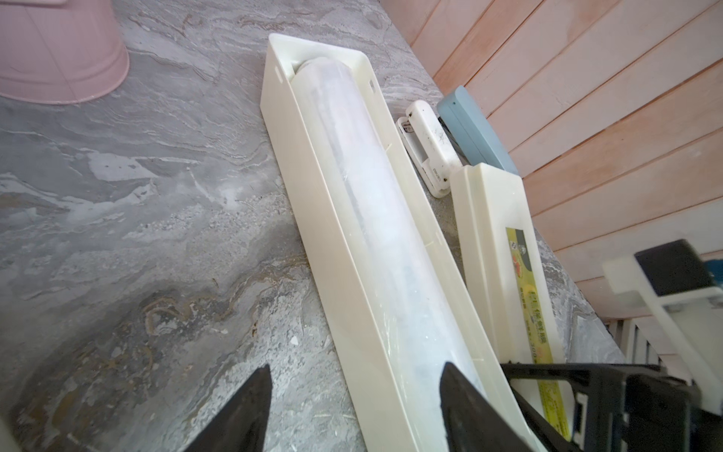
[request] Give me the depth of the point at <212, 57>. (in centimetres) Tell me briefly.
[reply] The estimated depth of the point at <212, 57> from the camera is 23.4 cm.
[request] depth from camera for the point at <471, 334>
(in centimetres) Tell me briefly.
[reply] Relative to the camera, the point at <471, 334> sits at a depth of 17.6 cm.
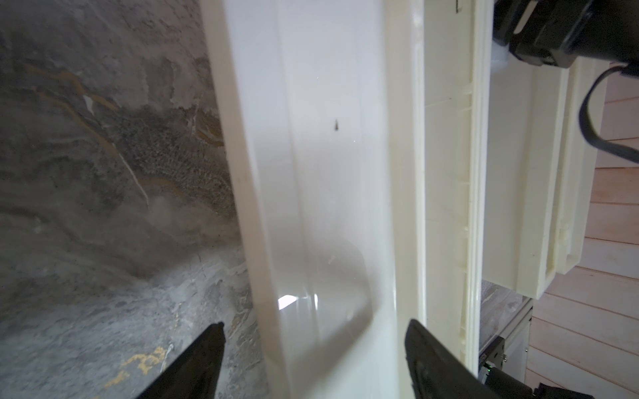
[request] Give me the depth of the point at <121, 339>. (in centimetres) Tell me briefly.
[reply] The estimated depth of the point at <121, 339> from the camera is 11.3 cm.
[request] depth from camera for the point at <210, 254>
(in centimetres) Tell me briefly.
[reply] Relative to the camera, the point at <210, 254> sits at a depth of 13.2 cm.
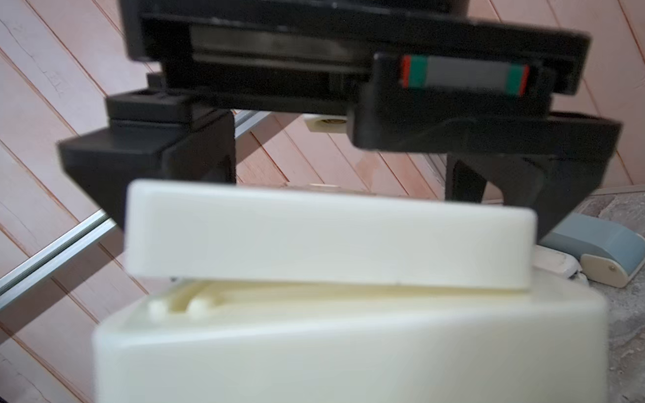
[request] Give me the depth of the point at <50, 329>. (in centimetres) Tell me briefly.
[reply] The estimated depth of the point at <50, 329> from the camera is 52.7 cm.
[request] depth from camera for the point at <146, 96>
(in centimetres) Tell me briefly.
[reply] Relative to the camera, the point at <146, 96> sits at a depth of 7.5 cm.
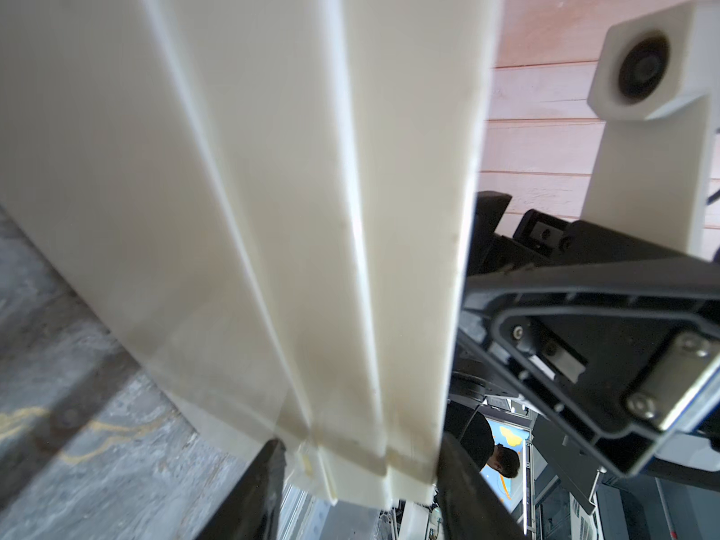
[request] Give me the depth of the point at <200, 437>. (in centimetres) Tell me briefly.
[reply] The estimated depth of the point at <200, 437> from the camera is 13.0 cm.
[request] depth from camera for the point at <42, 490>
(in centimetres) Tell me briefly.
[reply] Relative to the camera, the point at <42, 490> sits at a depth of 8.0 cm.
